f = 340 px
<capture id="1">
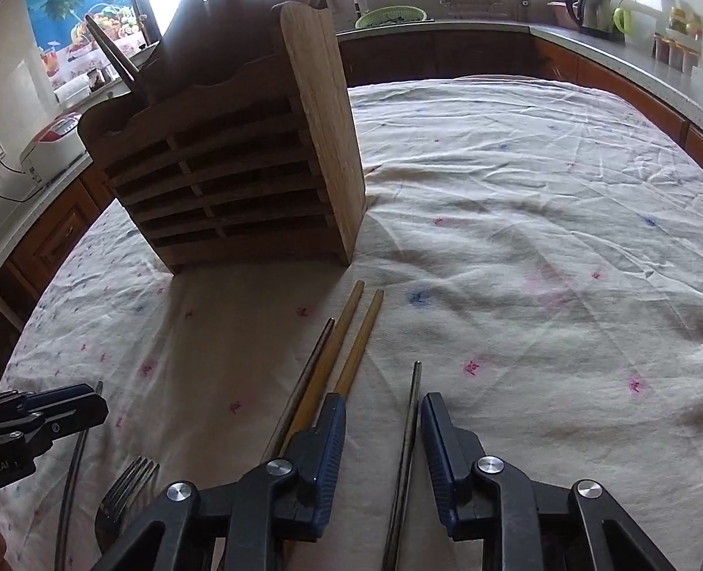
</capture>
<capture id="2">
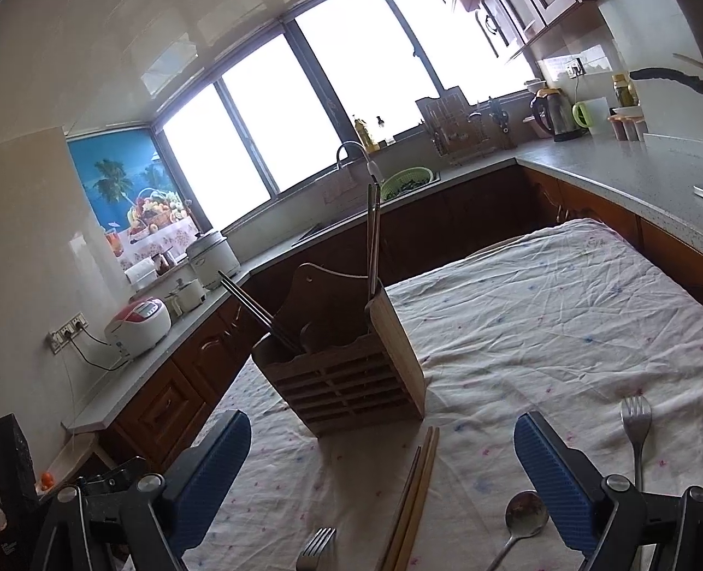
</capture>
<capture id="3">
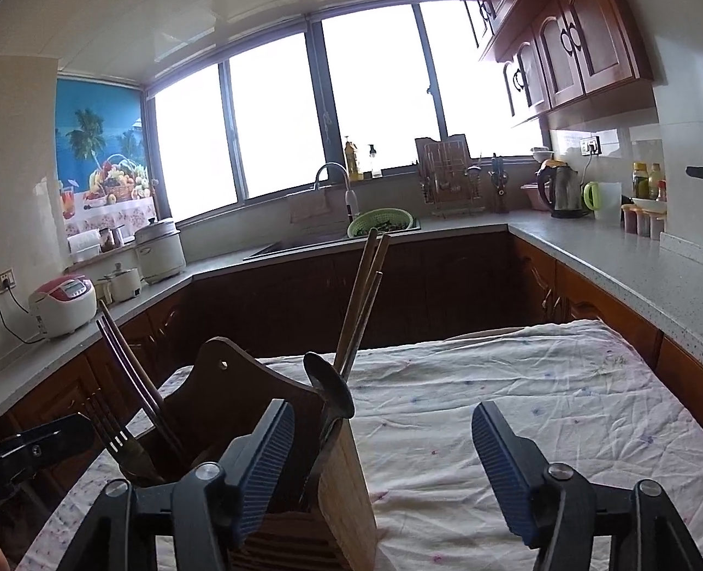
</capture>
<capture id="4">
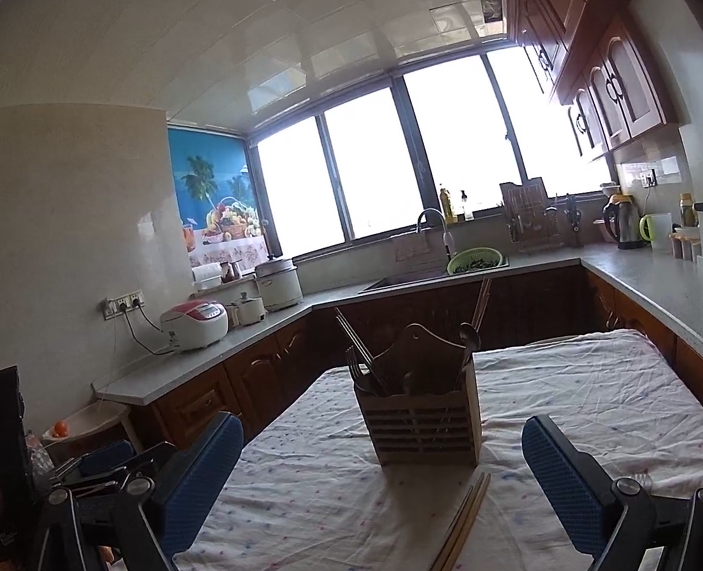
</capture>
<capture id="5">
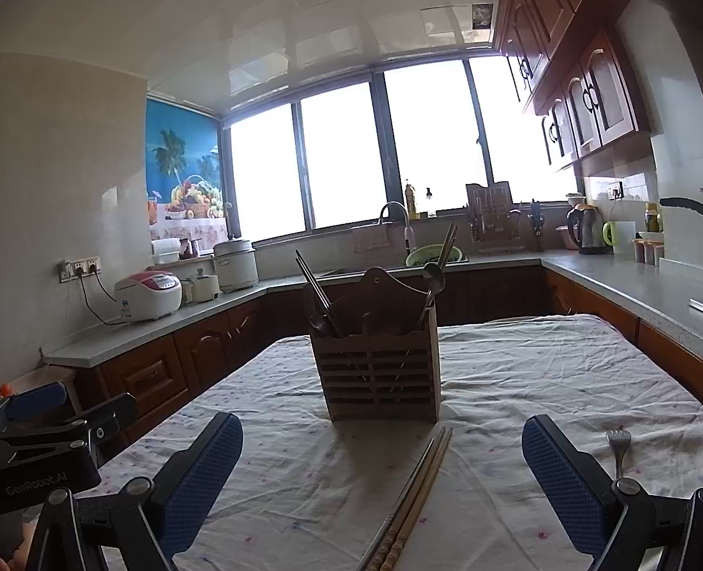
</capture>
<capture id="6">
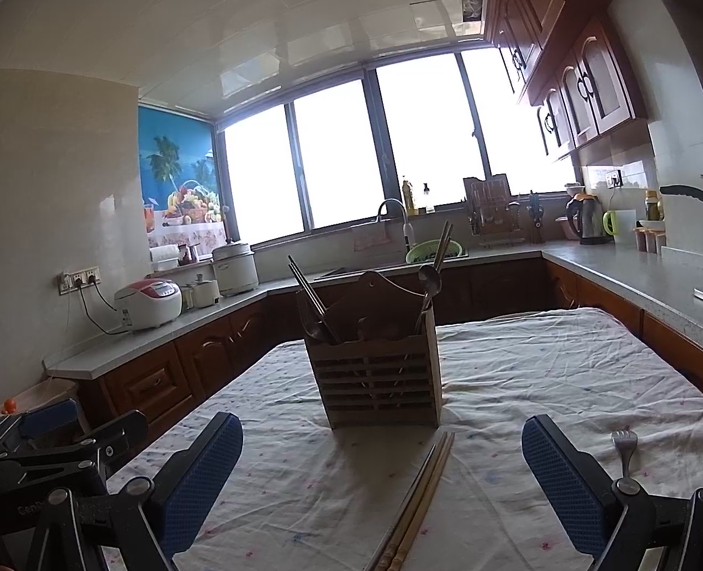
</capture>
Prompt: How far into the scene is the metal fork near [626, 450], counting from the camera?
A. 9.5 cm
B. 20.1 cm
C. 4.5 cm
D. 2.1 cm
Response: B

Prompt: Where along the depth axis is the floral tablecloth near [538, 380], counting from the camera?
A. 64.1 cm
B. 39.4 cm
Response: B

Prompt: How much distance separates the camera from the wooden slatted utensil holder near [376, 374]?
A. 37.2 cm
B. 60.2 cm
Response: A

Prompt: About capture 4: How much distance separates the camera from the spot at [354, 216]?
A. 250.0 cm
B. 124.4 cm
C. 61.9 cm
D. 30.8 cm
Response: A

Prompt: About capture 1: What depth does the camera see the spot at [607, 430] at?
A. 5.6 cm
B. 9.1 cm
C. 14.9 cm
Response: B

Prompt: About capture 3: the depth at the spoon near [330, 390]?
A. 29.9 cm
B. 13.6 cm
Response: B

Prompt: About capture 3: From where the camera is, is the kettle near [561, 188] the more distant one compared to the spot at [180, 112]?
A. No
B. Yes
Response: A

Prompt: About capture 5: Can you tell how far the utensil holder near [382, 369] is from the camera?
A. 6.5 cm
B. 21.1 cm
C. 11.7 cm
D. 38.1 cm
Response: D

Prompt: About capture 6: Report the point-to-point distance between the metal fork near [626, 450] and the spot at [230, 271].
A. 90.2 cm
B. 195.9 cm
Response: B

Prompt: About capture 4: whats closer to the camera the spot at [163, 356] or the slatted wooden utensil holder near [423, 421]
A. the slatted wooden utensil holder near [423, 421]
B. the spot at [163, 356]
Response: A

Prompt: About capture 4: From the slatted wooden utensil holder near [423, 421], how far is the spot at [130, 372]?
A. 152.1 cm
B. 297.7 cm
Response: A

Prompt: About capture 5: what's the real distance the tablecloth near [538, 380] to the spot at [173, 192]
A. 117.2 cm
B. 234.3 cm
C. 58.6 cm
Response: B

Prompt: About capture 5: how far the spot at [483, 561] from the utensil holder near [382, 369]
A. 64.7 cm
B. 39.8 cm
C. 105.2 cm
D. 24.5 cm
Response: D

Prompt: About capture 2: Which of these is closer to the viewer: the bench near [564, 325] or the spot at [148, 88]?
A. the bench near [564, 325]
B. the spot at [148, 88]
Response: A

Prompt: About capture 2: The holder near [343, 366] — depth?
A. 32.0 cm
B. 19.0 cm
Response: A

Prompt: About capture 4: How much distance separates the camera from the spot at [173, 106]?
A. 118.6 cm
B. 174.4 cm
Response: B

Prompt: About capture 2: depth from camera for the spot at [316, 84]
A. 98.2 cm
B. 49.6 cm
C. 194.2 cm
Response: C

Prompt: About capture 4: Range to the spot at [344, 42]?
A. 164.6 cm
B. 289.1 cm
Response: A

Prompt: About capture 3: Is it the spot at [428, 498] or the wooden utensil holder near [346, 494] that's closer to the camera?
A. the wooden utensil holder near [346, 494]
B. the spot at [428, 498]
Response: A

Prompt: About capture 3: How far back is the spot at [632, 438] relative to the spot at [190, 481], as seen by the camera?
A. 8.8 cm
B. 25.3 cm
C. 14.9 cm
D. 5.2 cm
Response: C

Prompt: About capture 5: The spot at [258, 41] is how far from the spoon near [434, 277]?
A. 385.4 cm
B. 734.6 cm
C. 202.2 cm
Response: C

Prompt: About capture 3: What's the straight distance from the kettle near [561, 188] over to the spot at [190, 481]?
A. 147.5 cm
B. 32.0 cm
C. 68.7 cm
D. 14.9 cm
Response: A

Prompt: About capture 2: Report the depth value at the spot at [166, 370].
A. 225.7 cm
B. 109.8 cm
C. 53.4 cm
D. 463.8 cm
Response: B

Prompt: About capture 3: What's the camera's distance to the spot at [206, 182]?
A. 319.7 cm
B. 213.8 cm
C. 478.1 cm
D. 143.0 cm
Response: B

